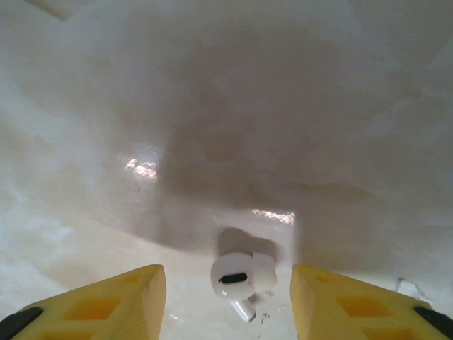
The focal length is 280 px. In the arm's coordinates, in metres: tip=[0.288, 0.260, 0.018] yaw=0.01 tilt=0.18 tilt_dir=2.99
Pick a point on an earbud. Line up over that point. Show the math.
Earbud: pixel (243, 275)
Spot straight below the gripper: (228, 278)
Error right in the image ≈ 0.005 m
Error up in the image ≈ 0.004 m
Image right, in the arm's axes = (cos(yaw), sin(yaw)) = (cos(0.01), sin(0.01)) = (1.000, 0.010)
Image up, in the arm's axes = (-sin(yaw), cos(yaw)) = (-0.010, 1.000)
Move = error right * image right + error up * image up = 0.005 * (1.000, 0.010) + 0.004 * (-0.010, 1.000) = (0.005, 0.004) m
Target = tip + move = (0.288, 0.260) + (0.005, 0.004) = (0.293, 0.264) m
Distance to move = sqrt(0.005^2 + 0.004^2) = 0.006 m
Already lined up (within 0.02 m)? 0.006 < 0.02, so yes
